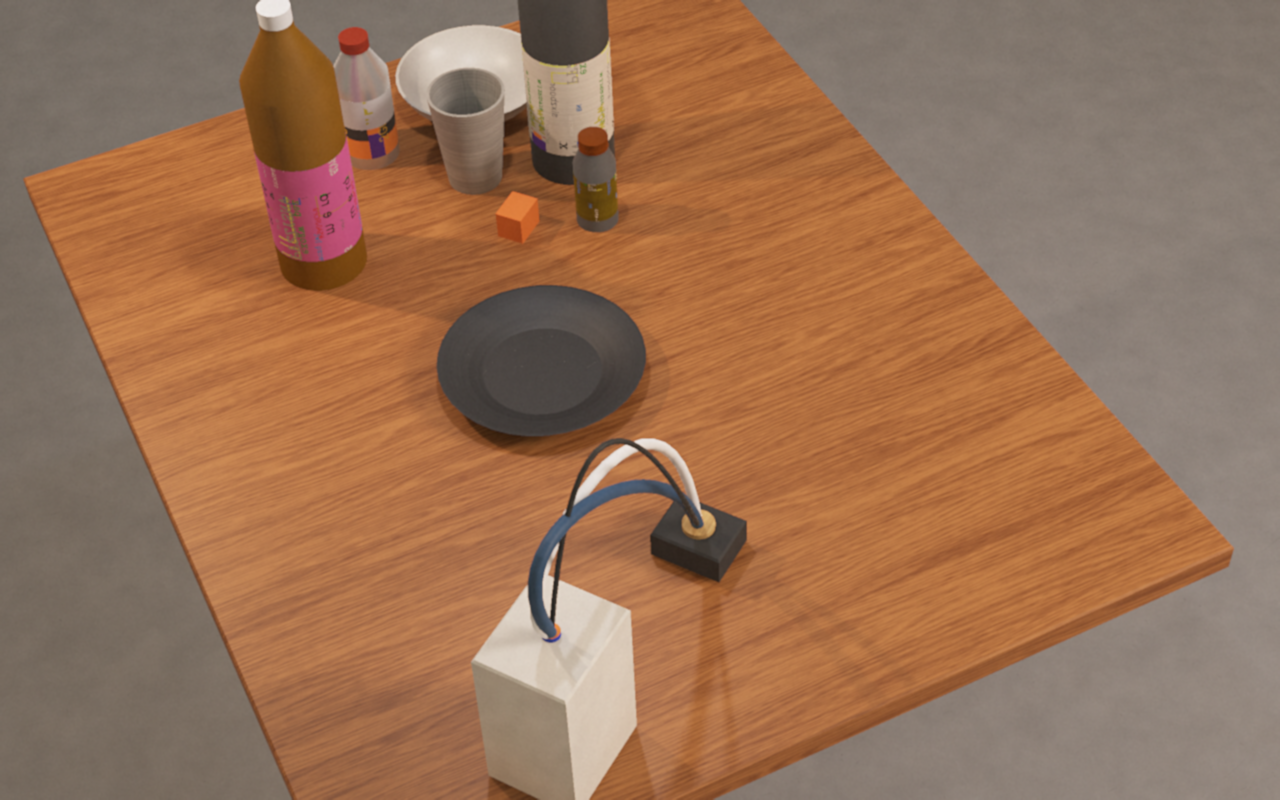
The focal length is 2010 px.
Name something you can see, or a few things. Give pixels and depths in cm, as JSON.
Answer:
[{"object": "block", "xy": [517, 217], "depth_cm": 201.4}, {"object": "bottle", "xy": [365, 102], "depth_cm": 205.1}]

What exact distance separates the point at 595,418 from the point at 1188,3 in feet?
7.43

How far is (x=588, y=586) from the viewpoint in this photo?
173.4cm

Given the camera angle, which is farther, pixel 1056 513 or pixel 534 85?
pixel 534 85

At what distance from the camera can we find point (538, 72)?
78.50 inches

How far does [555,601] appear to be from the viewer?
1.49 metres

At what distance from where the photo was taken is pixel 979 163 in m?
3.42

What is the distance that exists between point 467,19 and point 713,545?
2.21 m

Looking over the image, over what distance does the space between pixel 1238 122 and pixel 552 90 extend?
1.85 meters

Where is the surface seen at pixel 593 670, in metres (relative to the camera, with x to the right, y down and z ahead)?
(-0.035, 0.201, 1.492)

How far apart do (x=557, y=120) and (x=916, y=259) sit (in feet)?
1.27

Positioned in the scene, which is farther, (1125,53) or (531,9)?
(1125,53)

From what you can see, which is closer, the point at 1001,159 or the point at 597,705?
the point at 597,705

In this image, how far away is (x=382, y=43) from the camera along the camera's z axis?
369.1 cm

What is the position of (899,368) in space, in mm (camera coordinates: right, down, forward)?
(245, -30, 1899)

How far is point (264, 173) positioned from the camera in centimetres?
190.1

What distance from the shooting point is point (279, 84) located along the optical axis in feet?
5.96

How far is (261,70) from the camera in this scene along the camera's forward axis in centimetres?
181.7
